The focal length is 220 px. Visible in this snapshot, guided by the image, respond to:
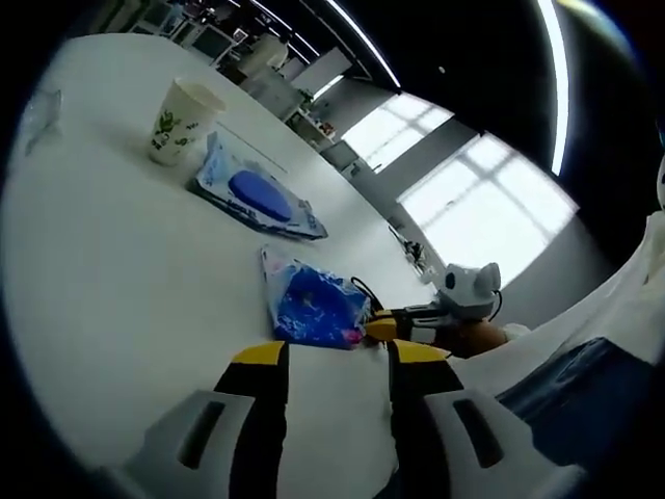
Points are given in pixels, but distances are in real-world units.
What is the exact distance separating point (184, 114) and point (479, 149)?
323.0 cm

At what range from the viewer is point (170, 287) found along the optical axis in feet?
0.381

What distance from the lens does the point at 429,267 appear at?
1.620 metres

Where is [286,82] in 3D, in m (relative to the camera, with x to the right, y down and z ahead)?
(-0.394, -1.210, 1.249)

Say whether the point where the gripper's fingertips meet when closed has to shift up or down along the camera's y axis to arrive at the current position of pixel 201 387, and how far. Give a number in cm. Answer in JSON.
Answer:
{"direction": "down", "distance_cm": 3.3}

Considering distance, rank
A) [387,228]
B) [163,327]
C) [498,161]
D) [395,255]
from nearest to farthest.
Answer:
[163,327] < [395,255] < [387,228] < [498,161]

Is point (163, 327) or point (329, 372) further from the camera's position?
point (329, 372)

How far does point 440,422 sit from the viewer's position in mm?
46

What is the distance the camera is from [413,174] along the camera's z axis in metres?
2.809

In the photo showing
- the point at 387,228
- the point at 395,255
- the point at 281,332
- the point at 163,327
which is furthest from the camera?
the point at 387,228

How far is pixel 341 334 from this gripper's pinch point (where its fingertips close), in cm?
11.8

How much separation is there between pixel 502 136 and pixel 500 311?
7.513 ft

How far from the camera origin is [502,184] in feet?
6.606

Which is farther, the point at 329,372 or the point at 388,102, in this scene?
the point at 388,102

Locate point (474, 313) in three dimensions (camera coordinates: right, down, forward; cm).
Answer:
(17.5, 8.7, 23.7)

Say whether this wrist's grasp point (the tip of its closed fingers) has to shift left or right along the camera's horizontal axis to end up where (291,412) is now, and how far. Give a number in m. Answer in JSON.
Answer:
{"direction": "left", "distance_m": 0.033}

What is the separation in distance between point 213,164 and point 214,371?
217 millimetres

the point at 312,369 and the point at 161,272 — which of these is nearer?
the point at 161,272

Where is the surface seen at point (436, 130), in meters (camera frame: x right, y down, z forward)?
(1.500, -1.794, 2.800)

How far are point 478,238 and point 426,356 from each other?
2.457 meters

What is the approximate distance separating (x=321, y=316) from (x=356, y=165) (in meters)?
3.129

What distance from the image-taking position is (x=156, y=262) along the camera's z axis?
0.378 ft

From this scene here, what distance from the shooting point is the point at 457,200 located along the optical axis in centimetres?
234.1

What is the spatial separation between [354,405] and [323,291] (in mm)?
128

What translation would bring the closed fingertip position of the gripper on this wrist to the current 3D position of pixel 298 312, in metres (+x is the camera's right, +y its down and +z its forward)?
(-0.037, 0.014, 0.081)

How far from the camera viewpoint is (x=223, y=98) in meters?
0.446

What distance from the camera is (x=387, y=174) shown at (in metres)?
3.060
